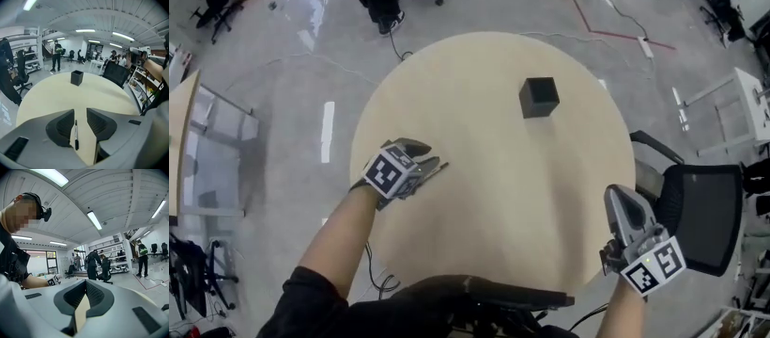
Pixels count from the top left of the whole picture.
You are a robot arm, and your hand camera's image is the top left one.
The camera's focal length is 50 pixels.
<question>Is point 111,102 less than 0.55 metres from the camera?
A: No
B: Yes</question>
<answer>B: Yes</answer>
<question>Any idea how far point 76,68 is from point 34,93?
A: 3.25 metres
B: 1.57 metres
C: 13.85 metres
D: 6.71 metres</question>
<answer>A: 3.25 metres</answer>
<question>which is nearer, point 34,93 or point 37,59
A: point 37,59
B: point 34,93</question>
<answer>B: point 34,93</answer>
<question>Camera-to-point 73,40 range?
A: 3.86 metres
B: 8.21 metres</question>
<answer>A: 3.86 metres</answer>
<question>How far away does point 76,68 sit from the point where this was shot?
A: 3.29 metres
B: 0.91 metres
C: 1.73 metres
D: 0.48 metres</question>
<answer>A: 3.29 metres</answer>
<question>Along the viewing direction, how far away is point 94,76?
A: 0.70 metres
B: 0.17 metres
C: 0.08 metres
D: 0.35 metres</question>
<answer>A: 0.70 metres</answer>
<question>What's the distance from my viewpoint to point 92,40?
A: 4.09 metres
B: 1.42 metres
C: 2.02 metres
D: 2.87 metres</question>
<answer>A: 4.09 metres</answer>
